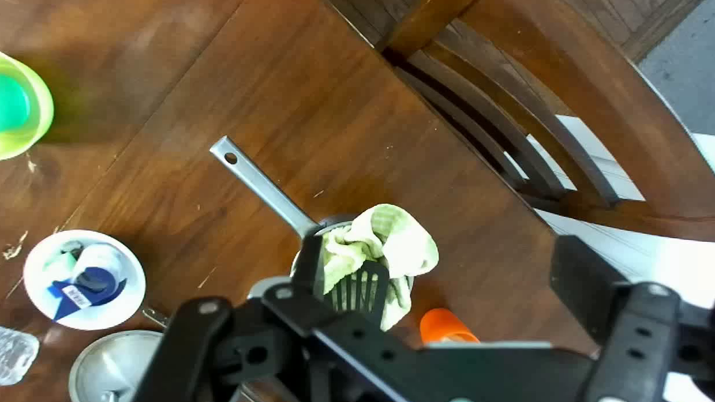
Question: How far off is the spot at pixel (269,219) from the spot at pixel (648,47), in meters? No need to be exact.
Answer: About 1.46 m, straight-line.

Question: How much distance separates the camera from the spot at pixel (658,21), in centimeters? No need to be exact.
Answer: About 137 cm from the camera.

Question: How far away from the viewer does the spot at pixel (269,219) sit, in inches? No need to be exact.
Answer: It's about 22 in away.

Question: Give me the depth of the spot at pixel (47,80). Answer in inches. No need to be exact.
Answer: I'd say 18 in.

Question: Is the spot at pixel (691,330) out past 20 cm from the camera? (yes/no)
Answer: no

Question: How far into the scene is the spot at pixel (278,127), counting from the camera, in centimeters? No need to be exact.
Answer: Somewhere near 52 cm.

